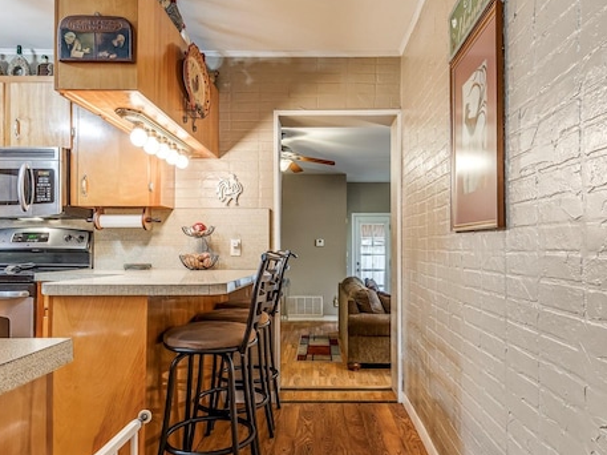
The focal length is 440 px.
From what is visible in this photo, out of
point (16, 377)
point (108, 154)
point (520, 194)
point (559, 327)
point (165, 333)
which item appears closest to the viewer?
point (16, 377)

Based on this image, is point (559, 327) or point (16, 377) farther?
point (559, 327)

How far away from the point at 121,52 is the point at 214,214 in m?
1.55

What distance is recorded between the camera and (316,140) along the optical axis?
509cm

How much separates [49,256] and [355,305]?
8.59ft

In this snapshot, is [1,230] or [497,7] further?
[1,230]

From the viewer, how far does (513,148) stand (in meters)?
1.30

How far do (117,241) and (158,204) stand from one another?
0.52m

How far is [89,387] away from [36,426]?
3.46ft

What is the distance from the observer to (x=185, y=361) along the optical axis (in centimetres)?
236

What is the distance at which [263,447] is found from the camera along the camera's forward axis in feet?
7.93

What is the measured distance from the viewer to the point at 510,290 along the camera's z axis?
1.31m

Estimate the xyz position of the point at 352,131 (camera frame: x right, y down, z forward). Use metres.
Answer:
(0.52, -1.00, 4.59)

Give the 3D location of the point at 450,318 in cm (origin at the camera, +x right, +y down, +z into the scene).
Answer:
(68, 42, 196)

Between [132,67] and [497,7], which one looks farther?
[132,67]

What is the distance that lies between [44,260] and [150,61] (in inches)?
77.1

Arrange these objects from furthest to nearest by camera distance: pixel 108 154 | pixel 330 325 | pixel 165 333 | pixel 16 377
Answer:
pixel 330 325 > pixel 108 154 > pixel 165 333 > pixel 16 377

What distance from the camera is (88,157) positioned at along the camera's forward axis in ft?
10.4

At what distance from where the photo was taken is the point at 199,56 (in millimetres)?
2764

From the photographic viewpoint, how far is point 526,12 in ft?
4.04

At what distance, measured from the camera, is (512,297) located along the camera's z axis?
4.25ft

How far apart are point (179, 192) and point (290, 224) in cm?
384

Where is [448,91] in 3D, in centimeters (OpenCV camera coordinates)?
(67, -63, 201)
